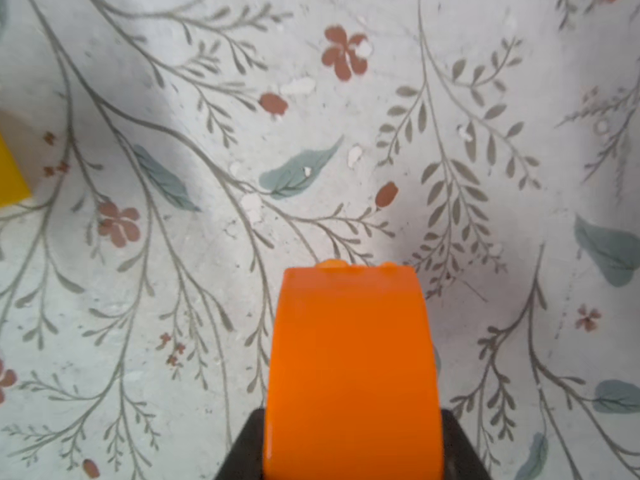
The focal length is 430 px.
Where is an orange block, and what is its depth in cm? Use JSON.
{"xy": [354, 459], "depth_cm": 7.6}
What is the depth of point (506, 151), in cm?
15.4
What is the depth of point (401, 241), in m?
0.157
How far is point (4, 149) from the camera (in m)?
0.140
